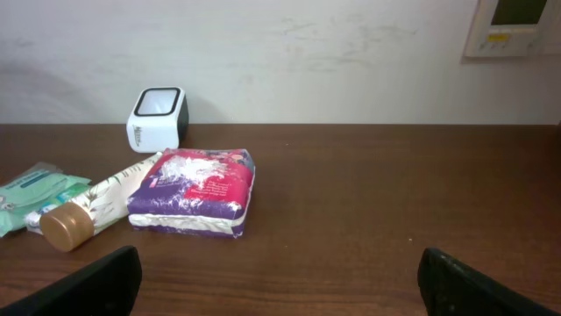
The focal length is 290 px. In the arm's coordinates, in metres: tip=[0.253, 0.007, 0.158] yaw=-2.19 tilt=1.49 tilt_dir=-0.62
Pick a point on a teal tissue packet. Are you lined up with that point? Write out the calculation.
Teal tissue packet: at (24, 194)
Spot straight below the gripper: below the image
Offset right in the image ≈ -0.309 m
Offset up in the image ≈ 0.206 m
Image right, in the arm's axes = (cos(yaw), sin(yaw)) = (cos(-2.19), sin(-2.19)) = (-0.580, -0.814)
Image up, in the arm's axes = (-sin(yaw), cos(yaw)) = (0.814, -0.580)
Move = offset right × image right + offset up × image up = -0.309 × (-0.580, -0.814) + 0.206 × (0.814, -0.580) = (0.347, 0.132) m
New position = tip + move = (0.253, 0.007) + (0.347, 0.132) = (0.600, 0.139) m
Length of the move = √(0.347² + 0.132²) = 0.371 m
Lined up (within 0.02 m)? 0.371 ≥ 0.02, so no
